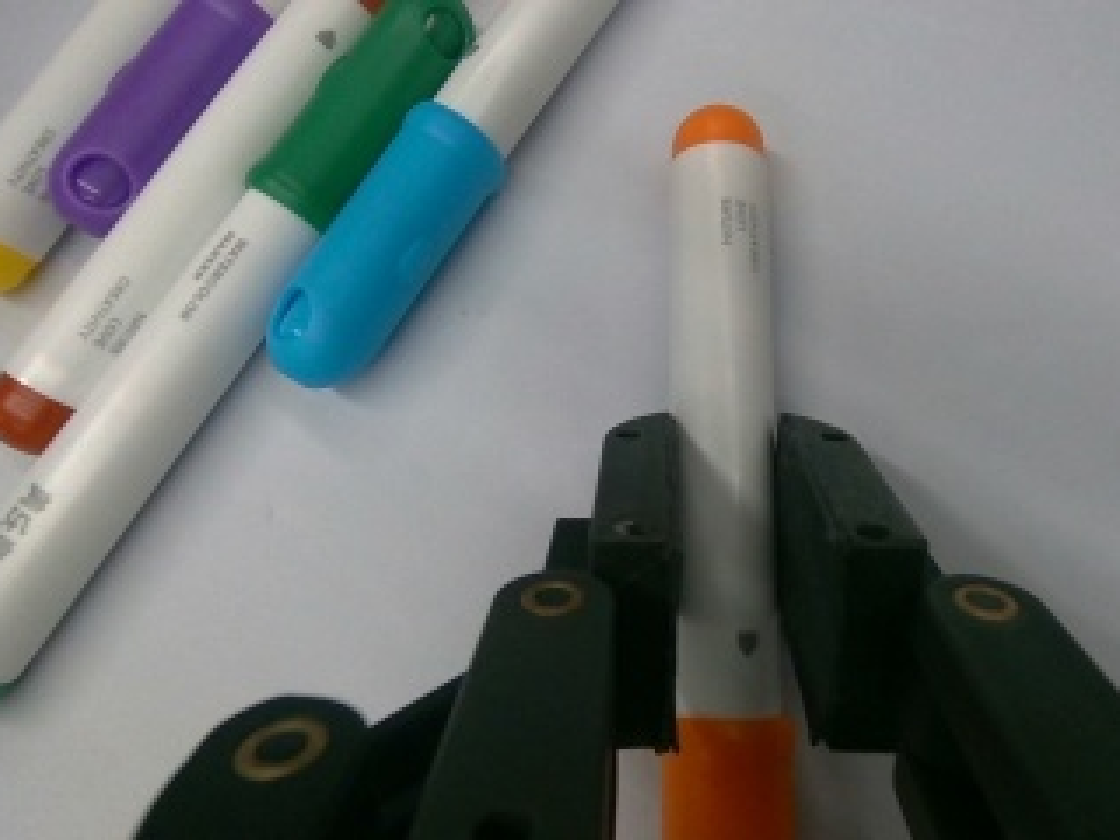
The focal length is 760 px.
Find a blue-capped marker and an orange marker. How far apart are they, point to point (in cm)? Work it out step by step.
Blue-capped marker: pixel (351, 292), depth ≈ 11.3 cm
Orange marker: pixel (726, 775), depth ≈ 8.2 cm
Offset in the image plane ≈ 7.8 cm
Depth offset = 11.3 - 8.2 = 3.1 cm
Total distance = sqrt(offset in the image plane^2 + depth offset^2) = sqrt(7.8^2 + 3.1^2) = 8.4 cm
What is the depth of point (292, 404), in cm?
12.3
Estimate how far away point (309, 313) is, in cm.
11.3
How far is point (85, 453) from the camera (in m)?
0.111
